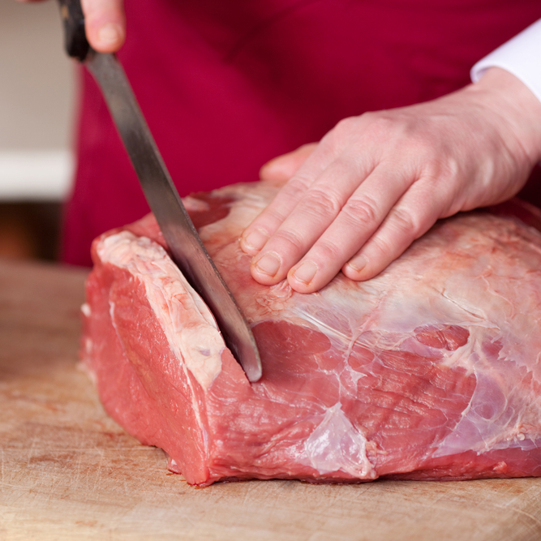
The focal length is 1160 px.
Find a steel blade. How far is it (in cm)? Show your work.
Position in the image: (173, 210)
Opposite edges: (92, 49), (255, 380)
Apparent span = √((255 − 92)² + (380 − 49)²) = 369 px
True span ≈ 20.0 cm
Depth = focal length × true span / apparent span = 1160 × 20.0 / 369 = 62.9 cm
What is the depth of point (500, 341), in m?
0.613
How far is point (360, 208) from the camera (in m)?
0.620
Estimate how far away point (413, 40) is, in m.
0.780
